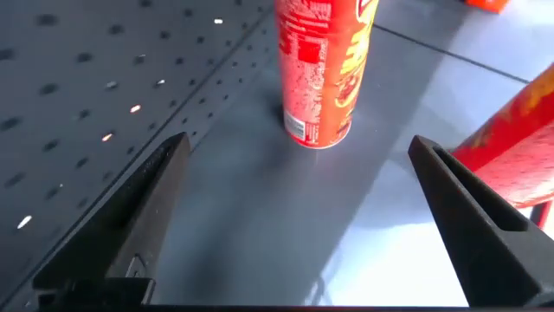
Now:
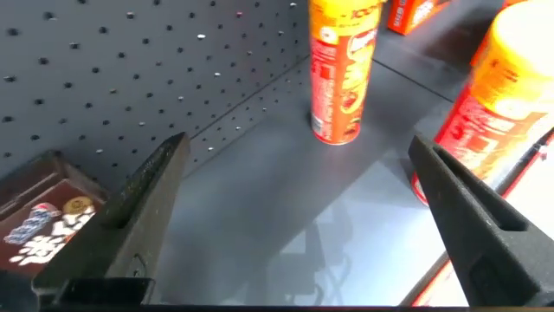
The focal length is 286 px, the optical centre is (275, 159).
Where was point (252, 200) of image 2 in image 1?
[223, 264]
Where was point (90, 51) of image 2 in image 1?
out of view
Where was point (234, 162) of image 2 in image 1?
[182, 206]
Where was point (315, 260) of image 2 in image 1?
out of view
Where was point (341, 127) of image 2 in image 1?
[333, 126]
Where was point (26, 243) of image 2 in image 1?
out of view
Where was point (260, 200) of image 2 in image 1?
[236, 261]
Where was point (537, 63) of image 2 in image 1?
out of view
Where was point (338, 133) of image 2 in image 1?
[328, 133]
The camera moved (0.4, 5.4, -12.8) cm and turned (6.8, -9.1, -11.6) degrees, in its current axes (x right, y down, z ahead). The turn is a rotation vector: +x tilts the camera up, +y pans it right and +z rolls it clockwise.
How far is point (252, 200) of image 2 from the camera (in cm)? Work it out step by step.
Same point in image 1: (223, 264)
Lens distortion: small
With the camera's turn undone = (223, 264) rotated by (-6.8, 9.1, 11.6) degrees = (243, 293)
Shift in y = 293 - 200 = 93 px
Pixels from centre = 293 - 159 = 134 px
Depth = (focal length * move down - pixels from centre * move ahead) / shift = (286 * 5.4 - 134 * (-12.8)) / 93 = (1544.4 - (-1715.2)) / 93 = 3259.6 / 93 = 35.0 cm
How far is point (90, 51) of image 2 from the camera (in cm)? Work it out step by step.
Same point in image 1: out of view, so can't triangulate
Depth by eye: about 21.3 cm
